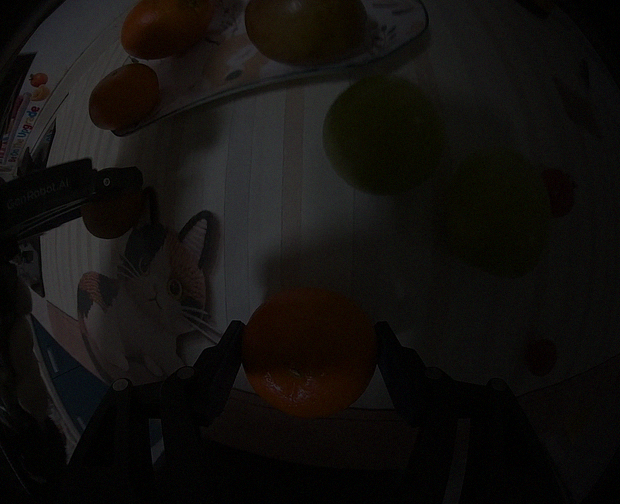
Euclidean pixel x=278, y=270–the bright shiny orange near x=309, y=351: 6.1 cm
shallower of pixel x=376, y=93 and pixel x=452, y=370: Pixel x=376, y=93
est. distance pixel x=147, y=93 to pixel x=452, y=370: 28.1 cm
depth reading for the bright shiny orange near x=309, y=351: 8.3 cm
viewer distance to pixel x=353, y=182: 9.5 cm
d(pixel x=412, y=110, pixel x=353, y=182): 4.0 cm
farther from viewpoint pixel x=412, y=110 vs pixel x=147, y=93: Pixel x=147, y=93
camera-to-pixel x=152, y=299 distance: 16.0 cm
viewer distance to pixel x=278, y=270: 13.5 cm
